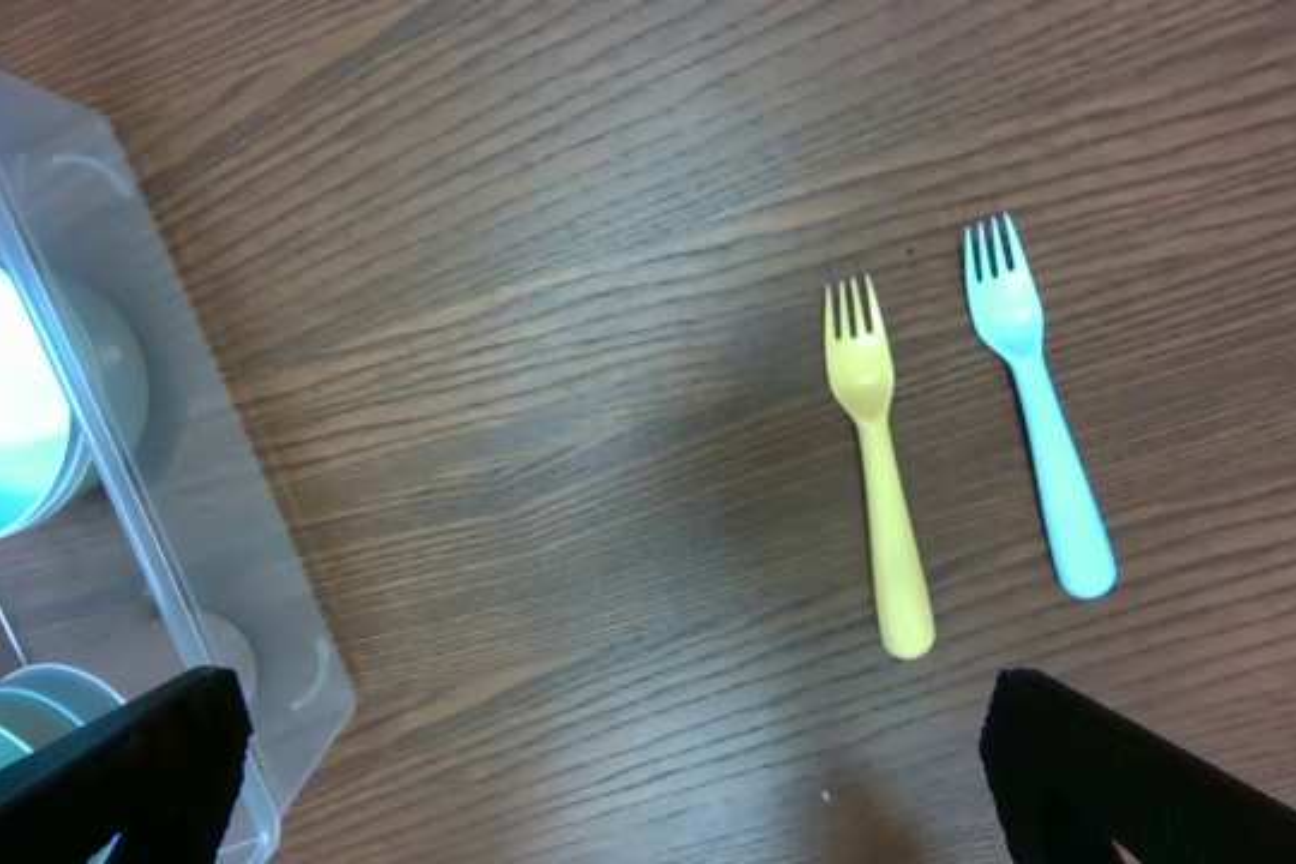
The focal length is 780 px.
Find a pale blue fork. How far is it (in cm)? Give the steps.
Location: (1002, 286)
Edge pixels: (979, 221), (1092, 596)
Apparent size = sqrt((1092 - 979)^2 + (596 - 221)^2) = 392 px
Physical size ≈ 15.7 cm
Depth = focal length * physical size / apparent size = 780 * 15.7 / 392 = 31.2 cm
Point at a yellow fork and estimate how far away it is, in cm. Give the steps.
Location: (858, 351)
Edge pixels: (842, 283), (919, 657)
Apparent size = sqrt((919 - 842)^2 + (657 - 283)^2) = 382 px
Physical size ≈ 15.8 cm
Depth = focal length * physical size / apparent size = 780 * 15.8 / 382 = 32.3 cm
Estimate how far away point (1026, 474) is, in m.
0.316
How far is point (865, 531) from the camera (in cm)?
32.7
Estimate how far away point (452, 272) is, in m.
0.332
